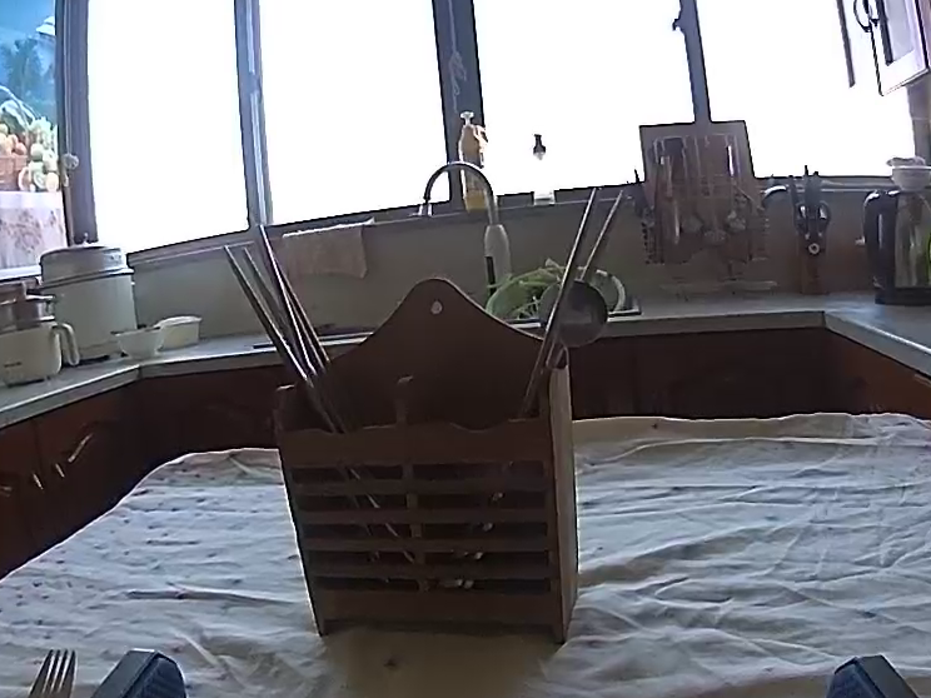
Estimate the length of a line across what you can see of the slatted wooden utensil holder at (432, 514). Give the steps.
True size ≈ 18.9 cm
Edges: (426, 282), (426, 626)
Size in the image = 626 - 282 = 344 px
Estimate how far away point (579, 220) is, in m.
1.871
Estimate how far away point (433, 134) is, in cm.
208.0
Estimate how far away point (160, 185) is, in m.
2.231
